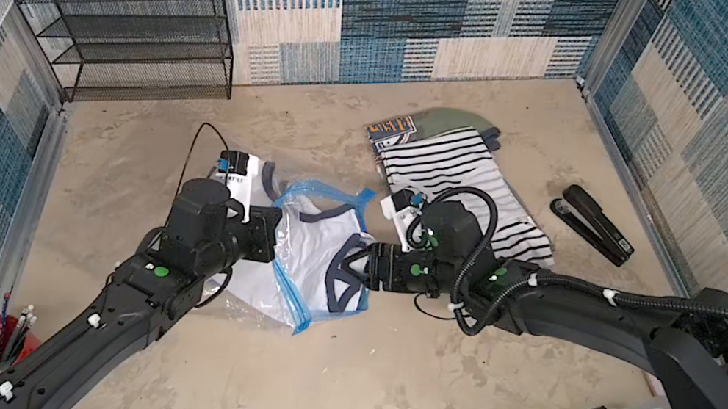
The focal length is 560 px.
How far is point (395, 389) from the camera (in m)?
0.838
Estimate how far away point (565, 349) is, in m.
0.871
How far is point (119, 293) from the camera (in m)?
0.572
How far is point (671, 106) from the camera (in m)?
1.005
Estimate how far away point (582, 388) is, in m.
0.833
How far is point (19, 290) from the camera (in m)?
0.967
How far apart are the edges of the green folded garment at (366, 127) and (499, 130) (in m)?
0.265
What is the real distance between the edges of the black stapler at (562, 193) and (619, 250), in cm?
12.7
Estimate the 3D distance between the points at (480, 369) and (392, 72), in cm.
64.3
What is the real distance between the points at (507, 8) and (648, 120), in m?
0.343
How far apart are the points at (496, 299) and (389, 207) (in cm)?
22.6
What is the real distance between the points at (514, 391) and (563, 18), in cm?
73.5
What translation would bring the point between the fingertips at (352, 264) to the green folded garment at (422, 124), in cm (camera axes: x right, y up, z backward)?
16.2, 22.6, -25.9
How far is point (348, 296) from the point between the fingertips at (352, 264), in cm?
5.2
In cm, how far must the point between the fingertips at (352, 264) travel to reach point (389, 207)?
11.3
